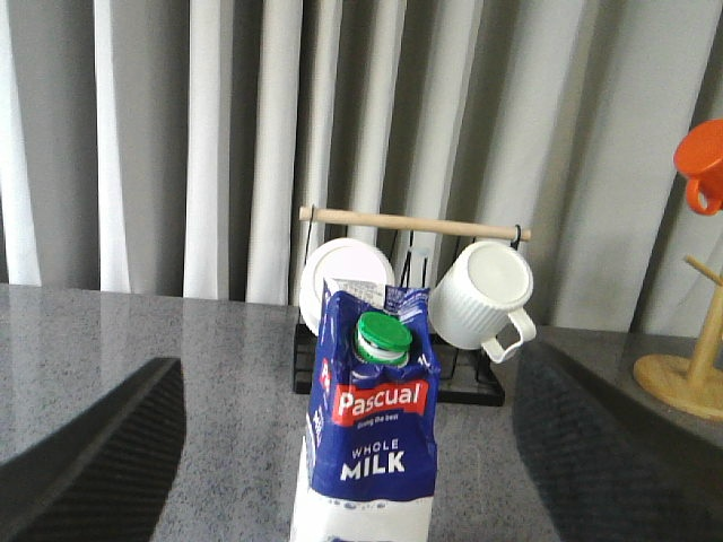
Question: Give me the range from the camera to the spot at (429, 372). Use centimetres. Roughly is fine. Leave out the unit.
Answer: 28

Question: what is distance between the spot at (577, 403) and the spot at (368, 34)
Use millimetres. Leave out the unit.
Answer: 634

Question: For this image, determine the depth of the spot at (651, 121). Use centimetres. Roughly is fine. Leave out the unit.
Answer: 71

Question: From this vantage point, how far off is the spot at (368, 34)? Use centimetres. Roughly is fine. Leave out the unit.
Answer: 66

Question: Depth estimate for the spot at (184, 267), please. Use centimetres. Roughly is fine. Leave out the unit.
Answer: 76

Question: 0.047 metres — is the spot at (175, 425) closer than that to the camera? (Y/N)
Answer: N

